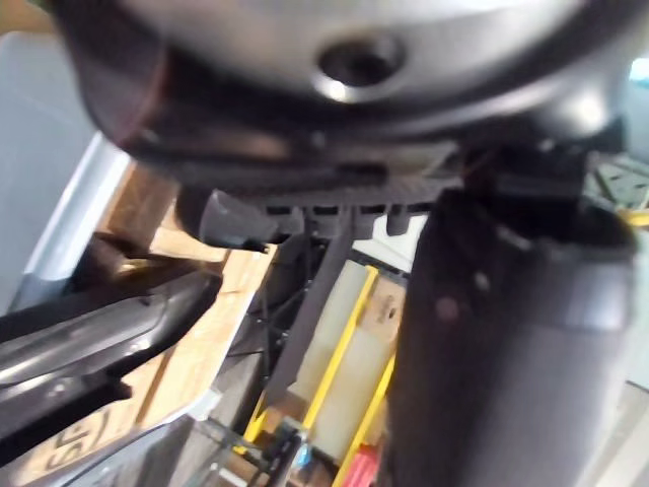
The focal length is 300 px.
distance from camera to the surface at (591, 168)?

That's 49 mm.

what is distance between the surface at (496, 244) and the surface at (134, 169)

Around 430 mm.

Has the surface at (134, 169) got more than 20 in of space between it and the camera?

Nope.

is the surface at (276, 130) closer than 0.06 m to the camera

Yep.

